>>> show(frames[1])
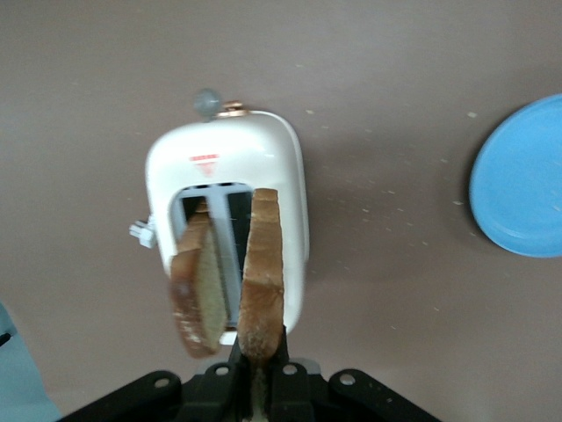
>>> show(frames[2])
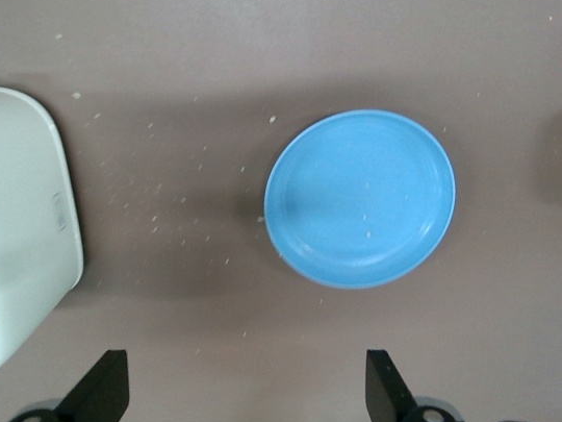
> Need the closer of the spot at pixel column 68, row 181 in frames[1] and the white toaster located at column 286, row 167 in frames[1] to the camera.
white toaster located at column 286, row 167 in frames[1]
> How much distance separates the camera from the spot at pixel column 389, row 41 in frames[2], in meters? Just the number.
0.382
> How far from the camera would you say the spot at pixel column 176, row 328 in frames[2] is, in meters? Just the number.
0.508
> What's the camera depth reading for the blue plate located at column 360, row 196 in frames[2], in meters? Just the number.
0.439
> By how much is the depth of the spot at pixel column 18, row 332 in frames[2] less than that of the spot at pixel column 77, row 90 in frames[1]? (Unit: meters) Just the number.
0.091
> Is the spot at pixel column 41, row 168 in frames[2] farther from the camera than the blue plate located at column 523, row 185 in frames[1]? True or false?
False.
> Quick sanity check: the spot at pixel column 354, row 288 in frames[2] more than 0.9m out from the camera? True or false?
False.
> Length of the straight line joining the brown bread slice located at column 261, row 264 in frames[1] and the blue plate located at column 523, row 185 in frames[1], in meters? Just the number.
0.416
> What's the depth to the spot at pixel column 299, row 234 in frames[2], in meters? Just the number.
0.450
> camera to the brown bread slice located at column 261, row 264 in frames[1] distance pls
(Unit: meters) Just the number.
0.151
